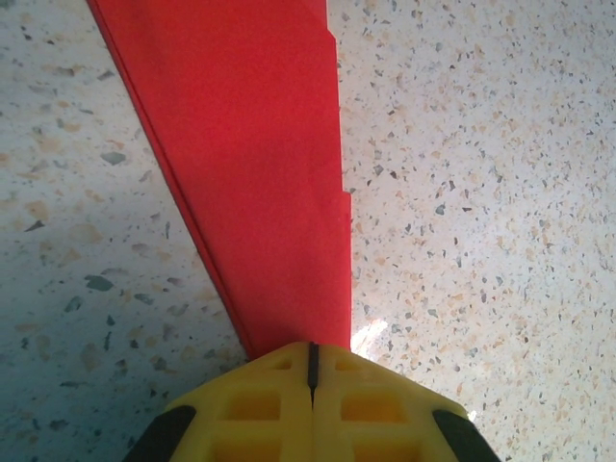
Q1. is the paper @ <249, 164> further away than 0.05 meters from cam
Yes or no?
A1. yes

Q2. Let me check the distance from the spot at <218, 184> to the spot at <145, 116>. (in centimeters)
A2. about 2 centimeters

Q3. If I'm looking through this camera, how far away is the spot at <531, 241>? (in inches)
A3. about 6 inches

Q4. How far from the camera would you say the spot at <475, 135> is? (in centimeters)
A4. about 13 centimeters

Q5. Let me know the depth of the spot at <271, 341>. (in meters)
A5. about 0.09 meters

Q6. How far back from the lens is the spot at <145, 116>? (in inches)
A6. about 3 inches

